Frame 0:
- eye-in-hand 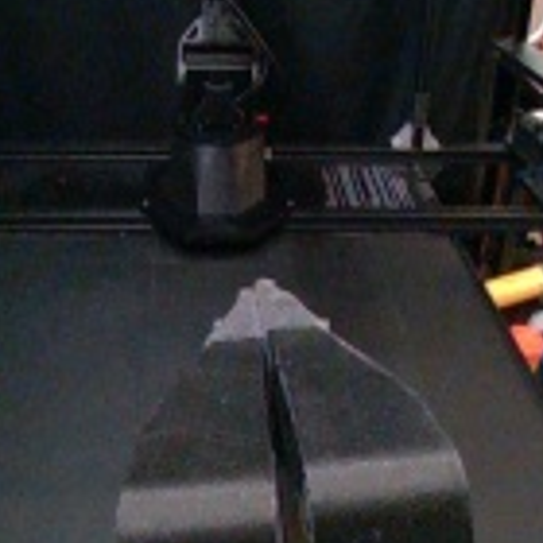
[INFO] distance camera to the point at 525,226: 83 centimeters.
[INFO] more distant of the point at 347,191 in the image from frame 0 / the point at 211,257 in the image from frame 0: The point at 347,191 in the image from frame 0.
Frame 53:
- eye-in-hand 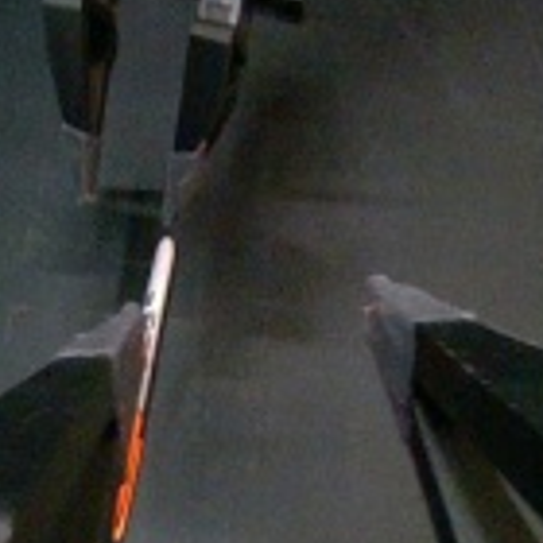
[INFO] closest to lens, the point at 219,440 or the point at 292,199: The point at 219,440.
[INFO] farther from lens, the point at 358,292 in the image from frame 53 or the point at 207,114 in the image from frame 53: The point at 358,292 in the image from frame 53.
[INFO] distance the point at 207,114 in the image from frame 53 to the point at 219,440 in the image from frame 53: 12 centimeters.
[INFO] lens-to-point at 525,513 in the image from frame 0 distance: 51 centimeters.
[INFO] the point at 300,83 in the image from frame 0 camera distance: 94 centimeters.
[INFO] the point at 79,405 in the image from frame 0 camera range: 56 centimeters.
